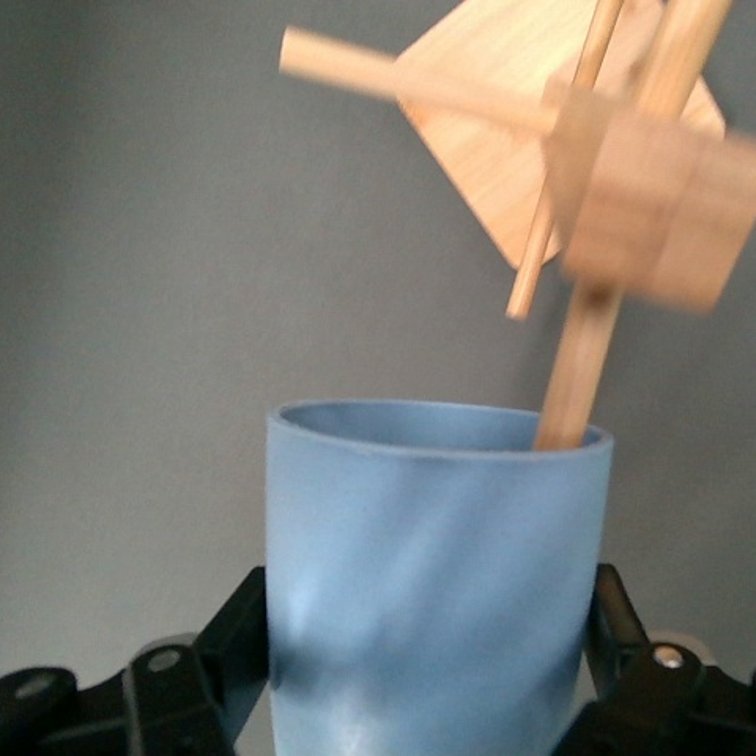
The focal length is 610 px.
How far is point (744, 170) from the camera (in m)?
0.086
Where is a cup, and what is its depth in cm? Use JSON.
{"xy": [433, 544], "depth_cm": 10.5}
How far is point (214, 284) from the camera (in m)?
0.478
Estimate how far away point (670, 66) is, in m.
0.103
